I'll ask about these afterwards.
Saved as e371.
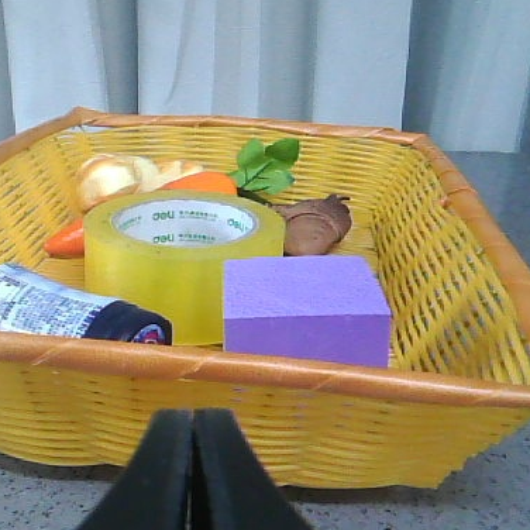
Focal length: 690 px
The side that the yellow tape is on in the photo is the left.
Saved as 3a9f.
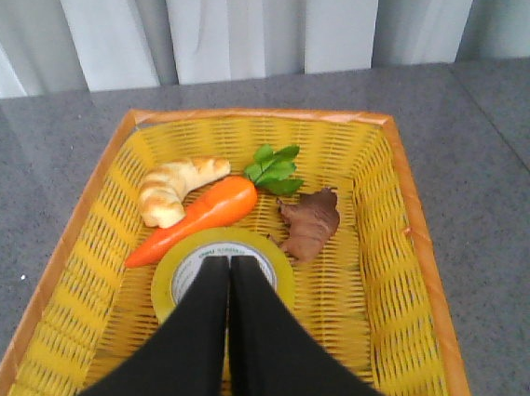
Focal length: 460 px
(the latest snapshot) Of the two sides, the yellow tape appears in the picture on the left.
